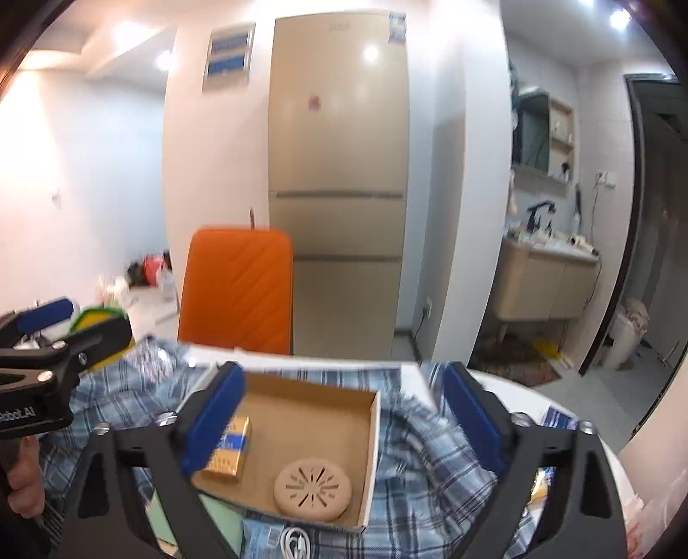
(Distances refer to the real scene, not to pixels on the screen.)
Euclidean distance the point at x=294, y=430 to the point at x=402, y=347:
1.4 m
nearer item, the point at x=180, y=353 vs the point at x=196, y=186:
The point at x=180, y=353
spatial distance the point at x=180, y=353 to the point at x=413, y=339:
1.5 m
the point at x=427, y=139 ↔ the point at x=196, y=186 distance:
1.4 m
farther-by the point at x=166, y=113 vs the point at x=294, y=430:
0.8 m
